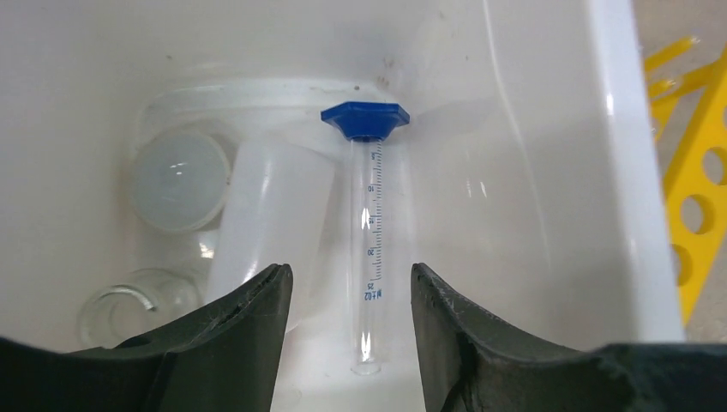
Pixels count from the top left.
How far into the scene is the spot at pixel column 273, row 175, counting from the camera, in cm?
The spot at pixel column 273, row 175 sits about 21.7 centimeters away.
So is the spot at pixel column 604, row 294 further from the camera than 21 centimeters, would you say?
no
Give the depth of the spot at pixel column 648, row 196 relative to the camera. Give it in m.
0.093 meters, roughly.
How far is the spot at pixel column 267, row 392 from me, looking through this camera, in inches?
That's 4.4 inches.
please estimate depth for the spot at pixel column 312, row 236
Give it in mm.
214 millimeters, roughly.
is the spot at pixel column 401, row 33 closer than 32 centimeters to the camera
yes
